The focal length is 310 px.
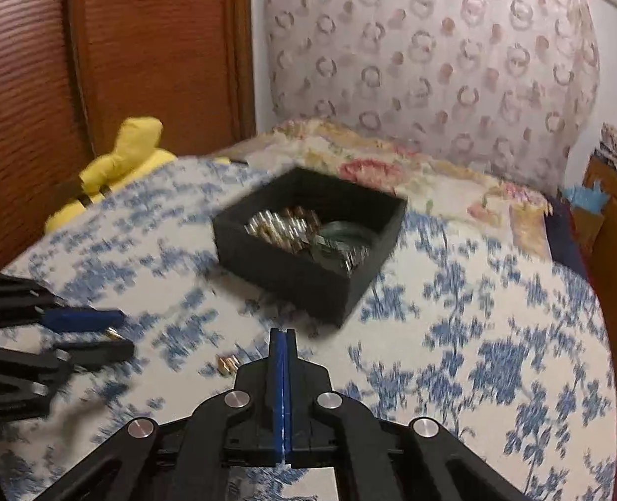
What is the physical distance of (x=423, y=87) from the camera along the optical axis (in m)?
1.68

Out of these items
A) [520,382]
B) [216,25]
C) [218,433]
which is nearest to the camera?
[218,433]

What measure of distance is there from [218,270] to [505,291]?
284 millimetres

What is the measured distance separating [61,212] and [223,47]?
98.8cm

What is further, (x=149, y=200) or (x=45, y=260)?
(x=149, y=200)

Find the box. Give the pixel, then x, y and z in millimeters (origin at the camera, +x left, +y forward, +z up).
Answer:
(299,276), at (6, 218, -18)

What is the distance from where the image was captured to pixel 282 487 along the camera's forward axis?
0.441 ft

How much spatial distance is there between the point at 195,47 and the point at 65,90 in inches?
21.54

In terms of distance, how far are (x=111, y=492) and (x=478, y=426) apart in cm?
21.2

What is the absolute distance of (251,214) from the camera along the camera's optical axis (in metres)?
0.29

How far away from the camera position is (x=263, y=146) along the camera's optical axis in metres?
1.21

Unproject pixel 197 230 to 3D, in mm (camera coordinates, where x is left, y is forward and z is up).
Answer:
(122, 324, 23)

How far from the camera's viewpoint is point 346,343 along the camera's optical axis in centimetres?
21.7

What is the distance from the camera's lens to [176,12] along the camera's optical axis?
30.33 inches

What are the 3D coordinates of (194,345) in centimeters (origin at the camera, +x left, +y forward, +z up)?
(8.4, 20.9, -7.1)

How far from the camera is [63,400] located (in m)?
0.15

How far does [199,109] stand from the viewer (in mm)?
1085

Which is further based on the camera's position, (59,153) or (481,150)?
(481,150)
